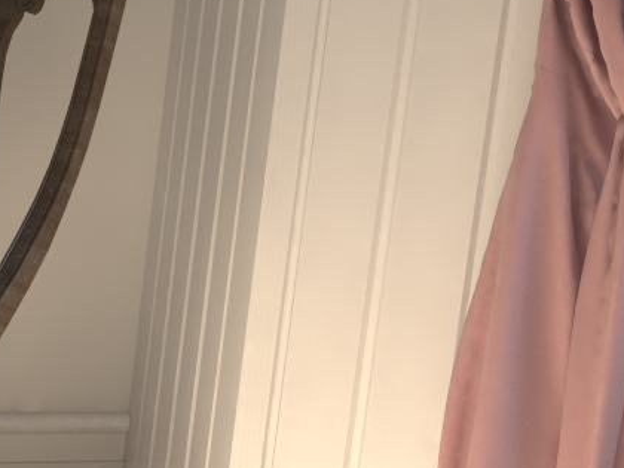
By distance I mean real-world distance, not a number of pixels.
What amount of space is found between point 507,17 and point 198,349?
2.10 ft

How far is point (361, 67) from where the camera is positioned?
1.38 m

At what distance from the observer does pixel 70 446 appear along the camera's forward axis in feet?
6.89

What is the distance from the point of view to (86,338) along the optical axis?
207 centimetres

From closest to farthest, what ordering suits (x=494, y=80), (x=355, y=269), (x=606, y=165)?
(x=606, y=165)
(x=494, y=80)
(x=355, y=269)

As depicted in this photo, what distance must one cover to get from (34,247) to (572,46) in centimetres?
59

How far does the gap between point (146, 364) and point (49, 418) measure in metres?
0.18

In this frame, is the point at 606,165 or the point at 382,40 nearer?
the point at 606,165

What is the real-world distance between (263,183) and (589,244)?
39 cm

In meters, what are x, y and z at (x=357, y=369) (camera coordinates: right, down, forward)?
(0.05, 0.14, 1.43)

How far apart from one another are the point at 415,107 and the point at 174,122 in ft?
2.16

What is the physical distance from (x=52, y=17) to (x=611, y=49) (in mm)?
1022

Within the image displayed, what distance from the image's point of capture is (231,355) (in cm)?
155

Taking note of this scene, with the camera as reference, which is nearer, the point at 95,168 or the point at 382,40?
the point at 382,40

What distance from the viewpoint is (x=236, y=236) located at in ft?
5.09

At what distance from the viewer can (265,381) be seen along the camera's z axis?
4.88 ft

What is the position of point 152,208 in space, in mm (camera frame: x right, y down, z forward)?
(-245, -41, 2049)

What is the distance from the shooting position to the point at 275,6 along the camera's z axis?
1449 mm

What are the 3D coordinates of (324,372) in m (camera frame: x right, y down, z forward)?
(0.01, 0.15, 1.45)

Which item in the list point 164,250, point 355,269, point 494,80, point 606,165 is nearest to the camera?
point 606,165

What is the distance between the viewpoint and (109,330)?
2.08 m

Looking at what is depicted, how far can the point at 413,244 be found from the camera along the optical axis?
138cm
